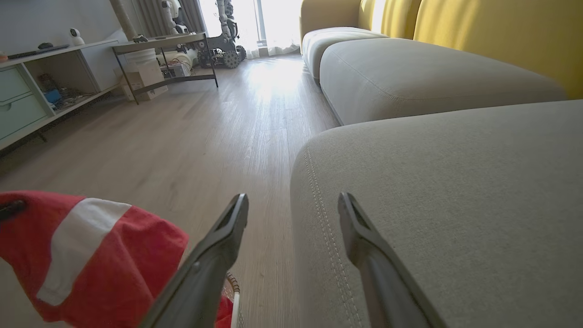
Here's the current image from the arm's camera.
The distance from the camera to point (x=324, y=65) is 1.44 m.
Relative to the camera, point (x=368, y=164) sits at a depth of 0.33 m.
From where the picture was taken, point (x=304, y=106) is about 1.58 m away.
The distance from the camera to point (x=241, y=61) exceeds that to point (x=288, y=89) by 1.40 m.
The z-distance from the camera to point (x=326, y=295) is 0.24 m.
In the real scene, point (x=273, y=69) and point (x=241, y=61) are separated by 0.85 m, point to point.
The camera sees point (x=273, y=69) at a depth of 2.79 m.
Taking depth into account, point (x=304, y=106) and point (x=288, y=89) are 0.48 m apart.
